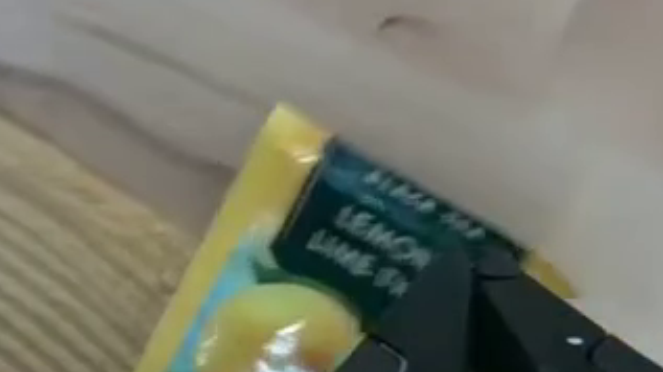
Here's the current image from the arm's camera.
[request] camera to the spot at pixel (x=298, y=90) distance pls
[reply] 13.6 cm
[request] Quick one: depth of the spot at pixel (x=262, y=279)?
[reply] 13.5 cm
[request] What's the distance between the spot at pixel (x=262, y=279) and the spot at pixel (x=392, y=249)?
[reply] 2.6 cm
[request] Say the depth of the spot at pixel (x=310, y=201).
[reply] 13.2 cm
[request] Estimate the distance between the camera and the spot at pixel (x=329, y=113).
[reply] 13.6 cm
[request] Calculate the distance from the spot at pixel (x=592, y=235) to the spot at pixel (x=310, y=237).
[reply] 5.6 cm
